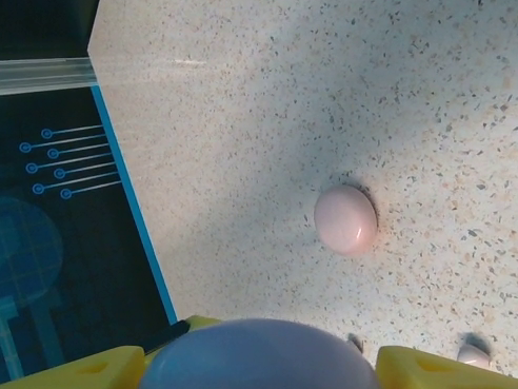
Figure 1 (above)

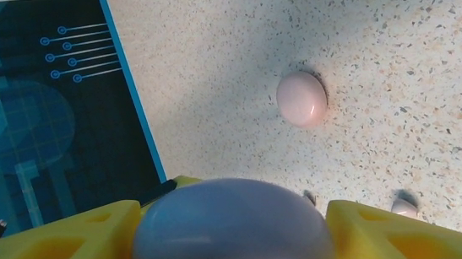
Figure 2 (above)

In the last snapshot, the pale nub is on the right.
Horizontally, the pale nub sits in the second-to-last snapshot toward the right.
